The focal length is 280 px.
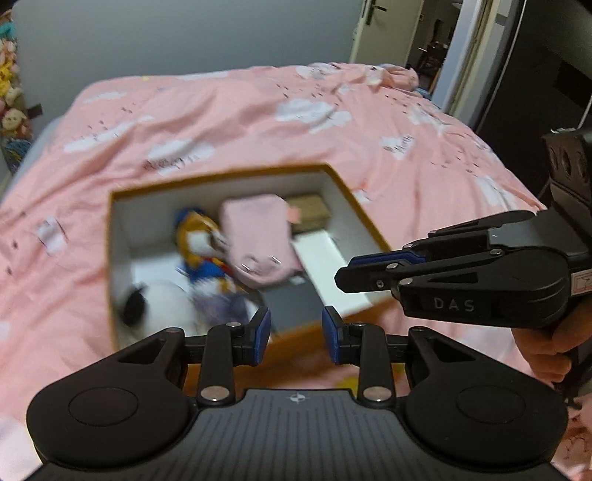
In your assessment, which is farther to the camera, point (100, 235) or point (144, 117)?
point (144, 117)

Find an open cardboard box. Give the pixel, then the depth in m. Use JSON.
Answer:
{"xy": [340, 187], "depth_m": 0.368}

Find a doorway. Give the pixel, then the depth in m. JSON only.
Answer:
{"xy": [425, 44], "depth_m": 3.266}

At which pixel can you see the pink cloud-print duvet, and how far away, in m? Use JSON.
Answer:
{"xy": [258, 122], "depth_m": 0.584}

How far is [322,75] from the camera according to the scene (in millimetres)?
959

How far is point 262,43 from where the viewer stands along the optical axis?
1.505 metres

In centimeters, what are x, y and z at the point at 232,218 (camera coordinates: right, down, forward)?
(-8.2, -3.5, 34.2)

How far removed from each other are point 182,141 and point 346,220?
0.360 m

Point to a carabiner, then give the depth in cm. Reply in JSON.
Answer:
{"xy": [250, 268], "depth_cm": 32.0}

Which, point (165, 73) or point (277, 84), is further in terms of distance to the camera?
point (165, 73)

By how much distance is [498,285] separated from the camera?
0.080 m

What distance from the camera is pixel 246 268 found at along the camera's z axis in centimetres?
31.8

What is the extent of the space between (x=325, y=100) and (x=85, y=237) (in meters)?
0.716

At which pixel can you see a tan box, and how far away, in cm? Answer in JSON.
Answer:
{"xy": [308, 210], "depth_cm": 39.0}

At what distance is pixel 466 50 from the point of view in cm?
210.3

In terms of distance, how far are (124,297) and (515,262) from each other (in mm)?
310

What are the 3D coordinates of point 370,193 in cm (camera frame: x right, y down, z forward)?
(13.9, -9.9, 49.8)

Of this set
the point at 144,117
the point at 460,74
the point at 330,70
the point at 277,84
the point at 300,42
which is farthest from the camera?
the point at 460,74

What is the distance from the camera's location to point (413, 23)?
1616 millimetres

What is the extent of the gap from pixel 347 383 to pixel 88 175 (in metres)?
0.522

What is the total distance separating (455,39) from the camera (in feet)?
7.116

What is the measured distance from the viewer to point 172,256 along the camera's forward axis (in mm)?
354
